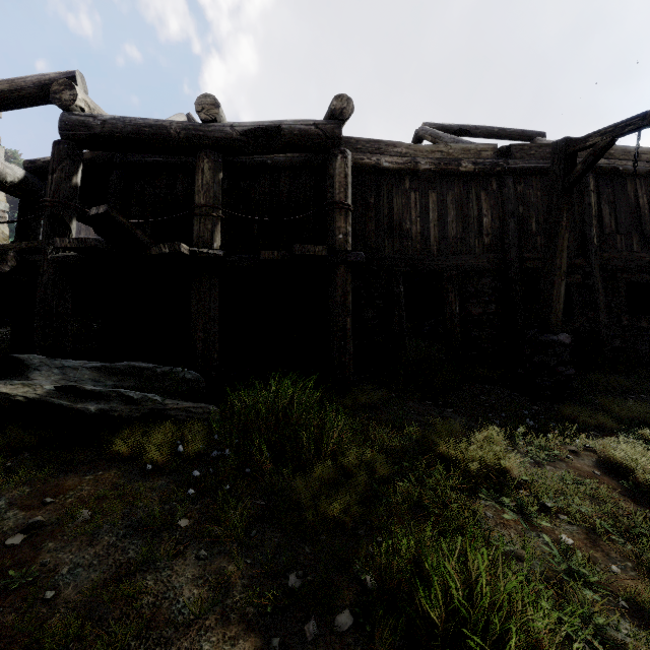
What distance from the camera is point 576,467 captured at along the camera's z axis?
12.8 feet

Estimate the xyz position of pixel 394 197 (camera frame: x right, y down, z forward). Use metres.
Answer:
(1.74, -3.19, 8.12)

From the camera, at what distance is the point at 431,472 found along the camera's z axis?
328 cm

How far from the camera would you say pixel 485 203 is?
27.7ft

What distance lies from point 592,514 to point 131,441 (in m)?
4.69

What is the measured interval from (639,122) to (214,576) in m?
7.45

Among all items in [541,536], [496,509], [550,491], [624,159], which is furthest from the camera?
[624,159]

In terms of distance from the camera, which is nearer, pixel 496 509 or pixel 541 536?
pixel 541 536

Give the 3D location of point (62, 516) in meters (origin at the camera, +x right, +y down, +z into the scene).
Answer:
(-2.05, 1.50, 2.54)

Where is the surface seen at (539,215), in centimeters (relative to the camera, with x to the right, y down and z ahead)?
(570, -289, 862)

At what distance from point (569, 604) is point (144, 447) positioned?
3761 millimetres

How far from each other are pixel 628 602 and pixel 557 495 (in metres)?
1.09

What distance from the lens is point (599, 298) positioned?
8.73m

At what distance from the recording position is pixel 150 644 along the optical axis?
1.72 m

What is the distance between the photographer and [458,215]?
8359 mm

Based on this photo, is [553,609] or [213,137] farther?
[213,137]

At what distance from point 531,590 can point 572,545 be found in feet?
3.20

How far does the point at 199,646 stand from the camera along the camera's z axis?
1.72 meters

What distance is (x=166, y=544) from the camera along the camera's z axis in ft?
7.75

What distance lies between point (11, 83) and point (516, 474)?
362 inches

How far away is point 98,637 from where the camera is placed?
173 cm

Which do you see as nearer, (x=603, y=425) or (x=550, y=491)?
(x=550, y=491)

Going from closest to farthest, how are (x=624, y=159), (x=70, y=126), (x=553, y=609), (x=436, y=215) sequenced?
(x=553, y=609), (x=70, y=126), (x=436, y=215), (x=624, y=159)
